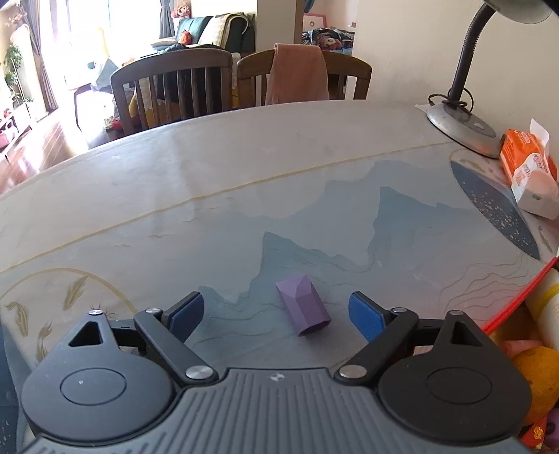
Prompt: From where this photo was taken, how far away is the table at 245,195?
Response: about 0.232 m

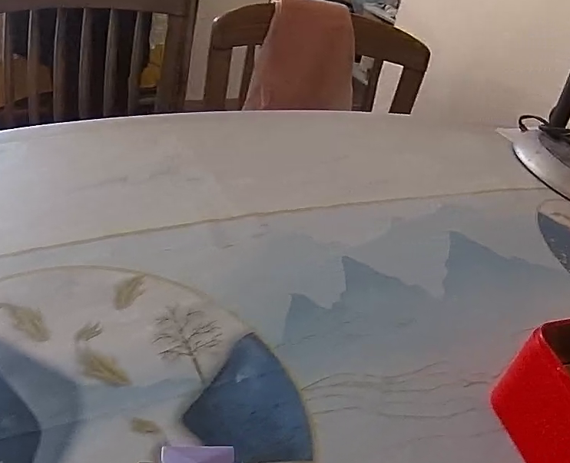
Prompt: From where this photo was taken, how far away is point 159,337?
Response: about 0.323 m

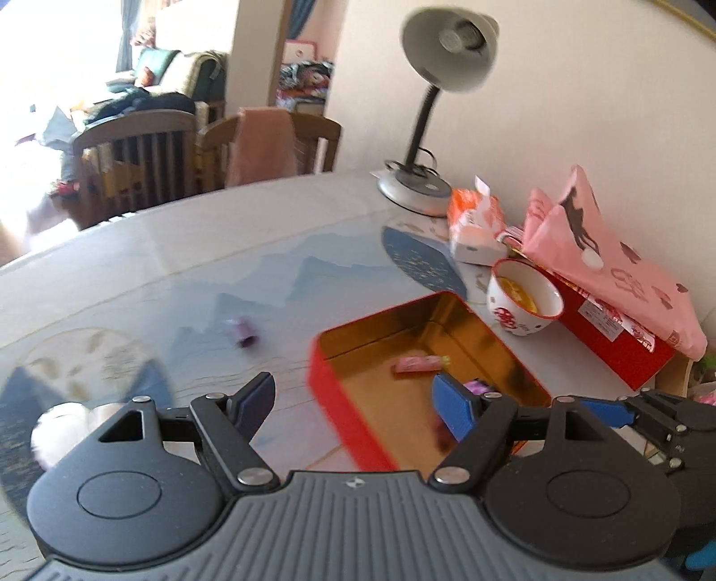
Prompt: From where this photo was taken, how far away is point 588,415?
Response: about 0.076 m

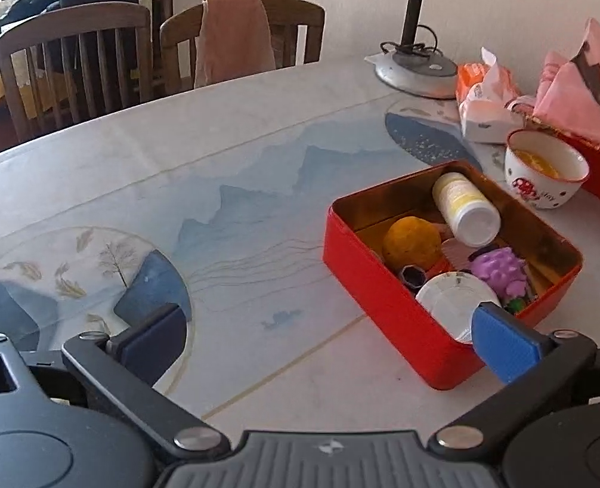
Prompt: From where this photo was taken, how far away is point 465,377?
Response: about 0.327 m

